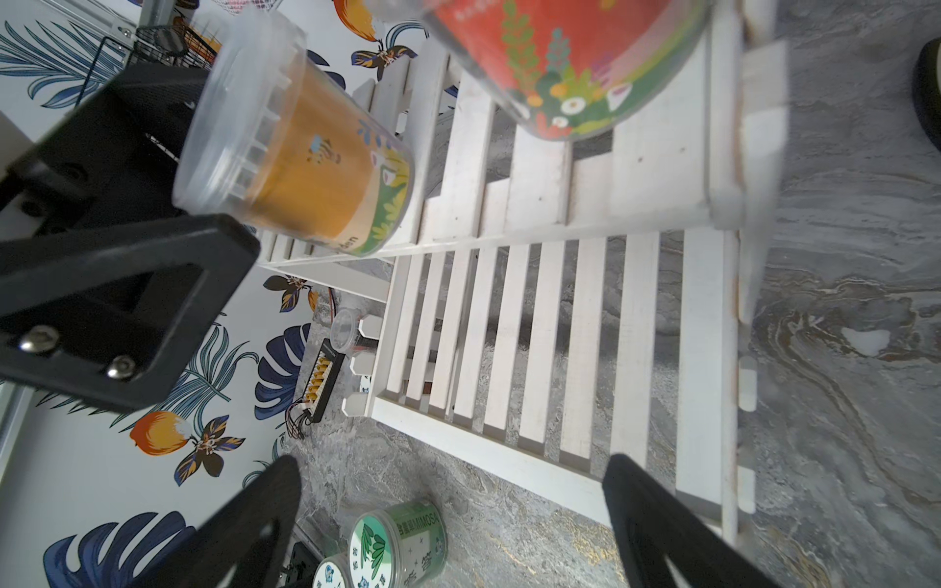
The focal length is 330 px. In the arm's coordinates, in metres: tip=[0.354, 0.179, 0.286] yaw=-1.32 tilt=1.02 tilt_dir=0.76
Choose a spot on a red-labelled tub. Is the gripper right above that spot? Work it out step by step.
Red-labelled tub: at (560, 61)
Spot straight below the gripper: (649, 443)
Gap right in the image ~ 0.054 m, ignoring height (the point only appears left of the landing spot because of the viewpoint)
Gap up in the image ~ 0.077 m
Image right, in the arm's axes = (cos(yaw), sin(yaw)) = (cos(-1.32), sin(-1.32)) = (0.248, -0.969)
Image up, in the arm's axes = (-sin(yaw), cos(yaw)) = (0.969, 0.248)
Move = gap right * image right + gap up * image up = 0.054 * (0.248, -0.969) + 0.077 * (0.969, 0.248) = (0.088, -0.033) m
New position = tip + move = (0.354, 0.179) + (0.088, -0.033) = (0.442, 0.146) m
Length of the move = sqrt(0.088**2 + (-0.033)**2) = 0.094 m
Lined up (within 0.02 m)? 0.094 >= 0.02, so no
